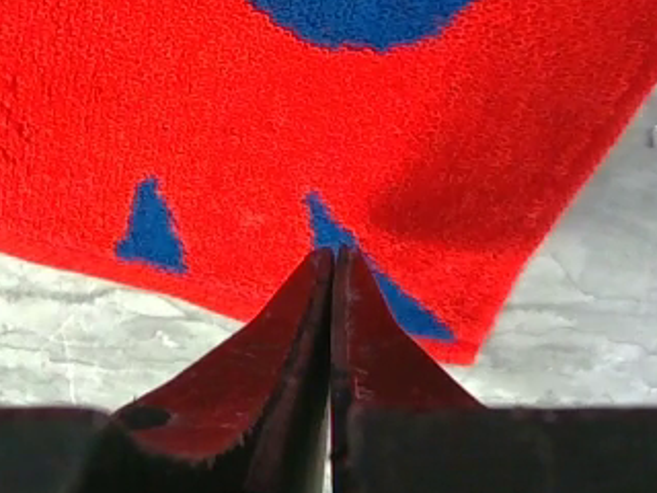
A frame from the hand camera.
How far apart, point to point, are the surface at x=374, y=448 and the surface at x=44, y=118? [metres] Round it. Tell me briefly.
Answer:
The surface at x=44, y=118 lies at a distance from the surface at x=374, y=448 of about 0.14 metres.
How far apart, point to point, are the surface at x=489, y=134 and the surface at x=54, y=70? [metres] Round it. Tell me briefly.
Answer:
The surface at x=54, y=70 lies at a distance from the surface at x=489, y=134 of about 0.08 metres.
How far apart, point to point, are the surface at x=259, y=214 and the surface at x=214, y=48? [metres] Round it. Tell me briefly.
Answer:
The surface at x=214, y=48 lies at a distance from the surface at x=259, y=214 of about 0.04 metres.
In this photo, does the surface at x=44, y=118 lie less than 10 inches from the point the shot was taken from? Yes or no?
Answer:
yes
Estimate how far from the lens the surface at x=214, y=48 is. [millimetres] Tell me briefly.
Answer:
The surface at x=214, y=48 sits 142 millimetres from the camera.
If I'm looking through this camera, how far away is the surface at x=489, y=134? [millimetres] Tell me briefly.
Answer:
In camera coordinates, the surface at x=489, y=134 has a depth of 149 millimetres.
